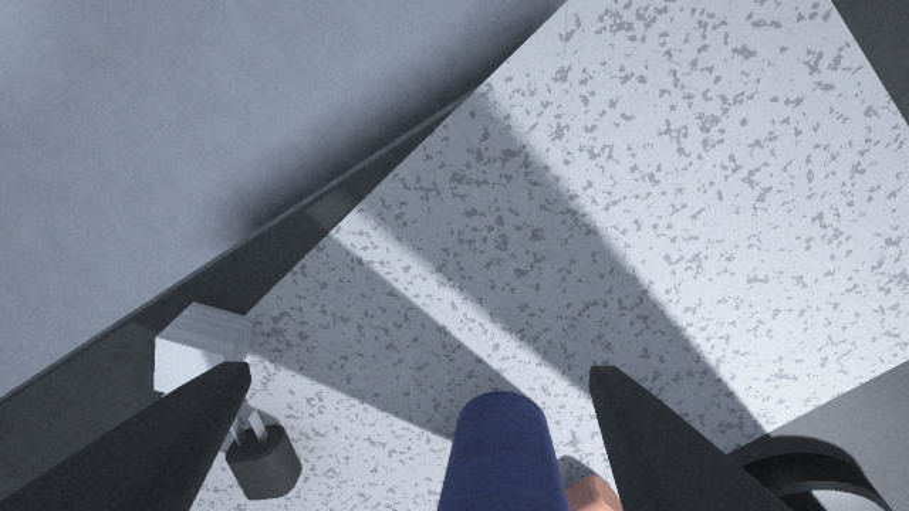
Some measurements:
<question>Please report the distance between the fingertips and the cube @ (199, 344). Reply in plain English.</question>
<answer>Distance is 0.16m.</answer>
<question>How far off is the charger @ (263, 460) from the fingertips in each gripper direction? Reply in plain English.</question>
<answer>0.09m left, 0.13m down and 0.10m forward in the hand's frame.</answer>
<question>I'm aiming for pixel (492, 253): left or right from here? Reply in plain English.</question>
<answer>Pretty sure it's right.</answer>
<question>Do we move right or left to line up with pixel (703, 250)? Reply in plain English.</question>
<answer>My answer: right.</answer>
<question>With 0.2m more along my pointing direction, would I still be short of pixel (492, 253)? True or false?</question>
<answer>false</answer>
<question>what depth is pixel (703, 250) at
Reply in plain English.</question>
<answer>Close to 0.22m.</answer>
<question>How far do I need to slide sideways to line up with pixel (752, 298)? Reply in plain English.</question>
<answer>Should be 0.14m right.</answer>
